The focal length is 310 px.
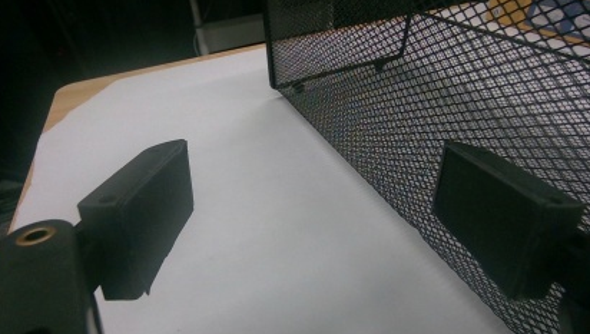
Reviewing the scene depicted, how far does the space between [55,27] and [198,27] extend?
1.845ft

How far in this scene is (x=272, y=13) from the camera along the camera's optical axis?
0.896ft

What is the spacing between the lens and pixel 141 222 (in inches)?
2.93

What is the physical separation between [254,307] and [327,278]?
40 mm

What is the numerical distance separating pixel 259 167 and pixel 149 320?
0.125m

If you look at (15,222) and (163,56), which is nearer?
(15,222)

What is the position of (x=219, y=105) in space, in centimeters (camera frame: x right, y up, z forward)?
(-7.9, 6.5, 32.6)

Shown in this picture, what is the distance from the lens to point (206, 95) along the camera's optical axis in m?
0.346

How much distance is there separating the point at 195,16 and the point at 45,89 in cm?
68.5

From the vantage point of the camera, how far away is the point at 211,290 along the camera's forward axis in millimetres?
161

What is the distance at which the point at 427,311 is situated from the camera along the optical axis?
0.147 metres

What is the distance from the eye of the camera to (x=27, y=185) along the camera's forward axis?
0.790ft

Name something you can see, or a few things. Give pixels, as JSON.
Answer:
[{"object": "mesh wall", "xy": [454, 86]}]

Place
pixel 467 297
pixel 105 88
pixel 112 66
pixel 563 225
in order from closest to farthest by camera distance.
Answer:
pixel 563 225, pixel 467 297, pixel 105 88, pixel 112 66

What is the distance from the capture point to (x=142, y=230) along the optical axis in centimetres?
7.5

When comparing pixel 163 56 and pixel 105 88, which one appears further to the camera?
pixel 163 56

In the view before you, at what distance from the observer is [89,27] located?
45.94 inches

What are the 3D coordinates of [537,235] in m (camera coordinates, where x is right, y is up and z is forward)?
(0.052, -0.015, 0.067)
